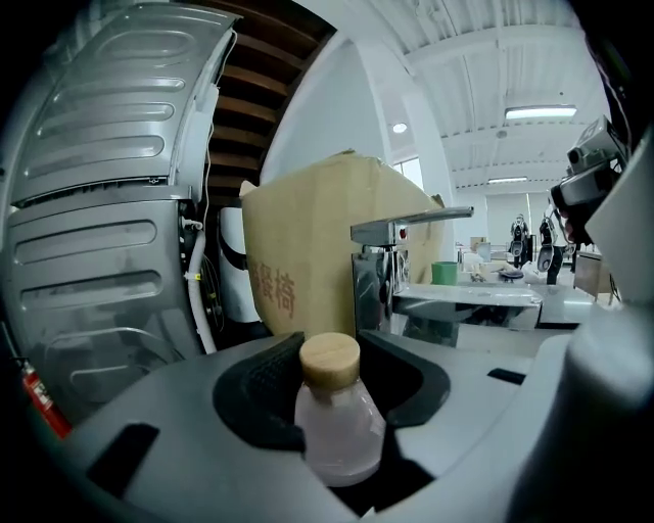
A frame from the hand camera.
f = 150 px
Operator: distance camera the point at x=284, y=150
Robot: Approx. 136.3 centimetres.
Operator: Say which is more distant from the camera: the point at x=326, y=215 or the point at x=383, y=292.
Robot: The point at x=326, y=215.
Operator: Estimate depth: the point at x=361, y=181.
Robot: Approx. 19.2 centimetres.
